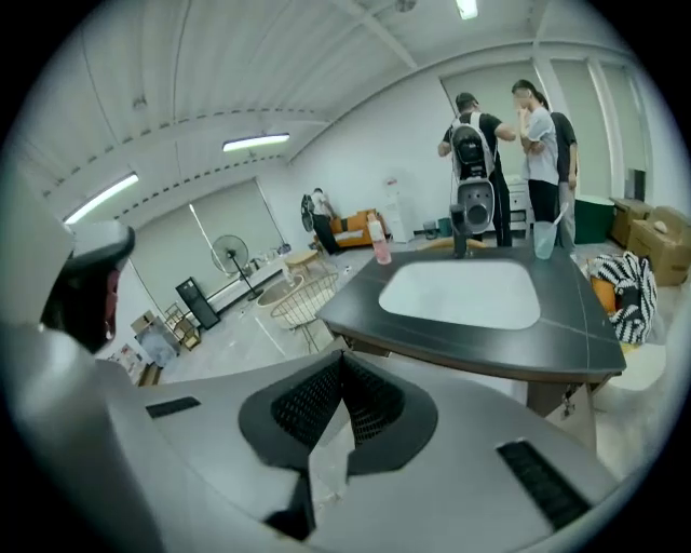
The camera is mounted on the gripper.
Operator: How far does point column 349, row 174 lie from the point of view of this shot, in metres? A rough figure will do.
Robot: 3.11 m
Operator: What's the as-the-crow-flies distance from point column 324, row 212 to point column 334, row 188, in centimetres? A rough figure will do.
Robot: 66 cm
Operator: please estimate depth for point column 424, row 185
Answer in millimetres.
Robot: 2365 mm
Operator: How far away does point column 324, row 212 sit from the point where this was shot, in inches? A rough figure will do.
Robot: 136 in
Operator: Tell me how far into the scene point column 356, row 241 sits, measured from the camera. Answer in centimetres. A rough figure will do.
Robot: 321 cm
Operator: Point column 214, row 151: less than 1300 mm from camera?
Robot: nope
